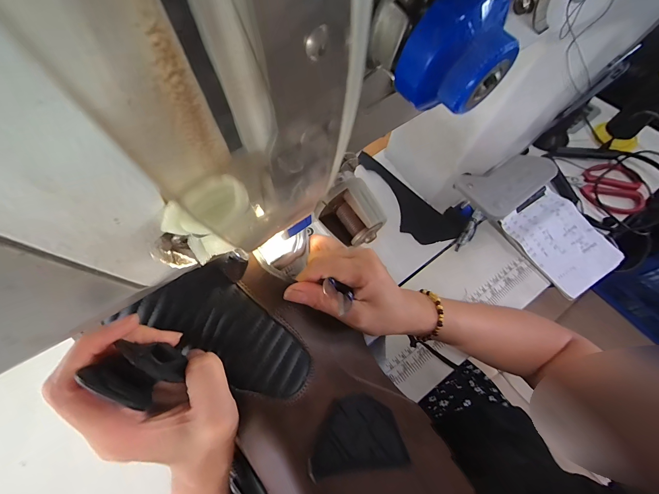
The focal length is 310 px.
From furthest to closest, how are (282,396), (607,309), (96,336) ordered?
(607,309) → (282,396) → (96,336)

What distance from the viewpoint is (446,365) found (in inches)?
14.52

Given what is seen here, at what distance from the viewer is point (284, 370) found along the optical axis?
21.8cm

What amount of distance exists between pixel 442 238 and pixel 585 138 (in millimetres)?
332

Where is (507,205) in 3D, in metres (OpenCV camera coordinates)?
(0.205, -0.048, 0.352)

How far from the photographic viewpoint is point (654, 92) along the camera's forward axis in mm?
537

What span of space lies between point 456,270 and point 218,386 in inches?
13.80

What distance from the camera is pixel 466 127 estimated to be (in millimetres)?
318

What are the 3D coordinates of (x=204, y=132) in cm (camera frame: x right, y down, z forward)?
(-2.9, -2.7, 7.2)

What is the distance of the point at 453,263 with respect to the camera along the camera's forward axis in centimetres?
42.8

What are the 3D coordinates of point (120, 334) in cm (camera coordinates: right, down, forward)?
(-10.8, 4.5, 15.8)

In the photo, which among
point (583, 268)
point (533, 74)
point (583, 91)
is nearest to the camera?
point (533, 74)

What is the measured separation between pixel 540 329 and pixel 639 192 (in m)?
0.311

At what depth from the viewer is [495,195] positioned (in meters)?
0.361

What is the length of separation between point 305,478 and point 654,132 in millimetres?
732

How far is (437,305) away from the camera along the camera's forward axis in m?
0.287

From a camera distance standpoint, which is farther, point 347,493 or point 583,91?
point 583,91

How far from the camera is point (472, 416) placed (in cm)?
48.2

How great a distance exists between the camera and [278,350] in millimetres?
225

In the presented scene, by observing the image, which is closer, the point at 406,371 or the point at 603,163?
the point at 406,371

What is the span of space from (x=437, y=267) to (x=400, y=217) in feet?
0.295

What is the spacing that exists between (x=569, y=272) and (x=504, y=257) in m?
0.077

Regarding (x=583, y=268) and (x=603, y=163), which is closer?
(x=583, y=268)
